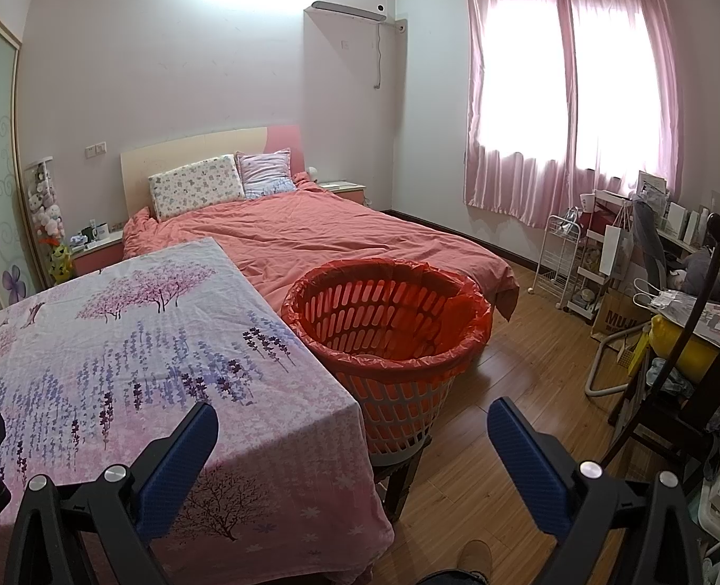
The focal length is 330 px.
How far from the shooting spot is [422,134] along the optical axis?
2854 mm

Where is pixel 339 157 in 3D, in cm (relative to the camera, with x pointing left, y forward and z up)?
(18.2, 286.3, 126.5)

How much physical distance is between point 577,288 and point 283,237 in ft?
6.07

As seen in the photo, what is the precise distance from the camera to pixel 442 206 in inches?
115.84

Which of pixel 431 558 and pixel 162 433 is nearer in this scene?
pixel 162 433

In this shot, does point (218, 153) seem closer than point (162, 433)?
No

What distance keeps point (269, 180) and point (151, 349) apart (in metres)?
2.21

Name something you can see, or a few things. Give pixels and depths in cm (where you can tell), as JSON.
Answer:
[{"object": "dark wooden chair", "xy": [714, 368]}, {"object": "red bag", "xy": [392, 331], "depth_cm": 58.8}, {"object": "white wire cart", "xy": [561, 262]}, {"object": "coral quilt", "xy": [355, 241], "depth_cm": 138.1}]

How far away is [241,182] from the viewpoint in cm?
218.2

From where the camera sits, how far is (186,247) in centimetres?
62.2

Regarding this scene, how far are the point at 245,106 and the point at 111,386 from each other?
8.368 feet

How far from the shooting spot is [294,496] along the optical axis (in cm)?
24.4

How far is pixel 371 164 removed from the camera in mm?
3102

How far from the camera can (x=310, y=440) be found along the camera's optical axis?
0.25m

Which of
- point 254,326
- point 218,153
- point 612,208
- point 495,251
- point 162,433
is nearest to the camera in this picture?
point 162,433

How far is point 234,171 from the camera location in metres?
2.14

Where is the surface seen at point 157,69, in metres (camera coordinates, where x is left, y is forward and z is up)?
(1.450, 1.604, 1.654)

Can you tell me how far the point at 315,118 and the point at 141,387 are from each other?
2819 mm
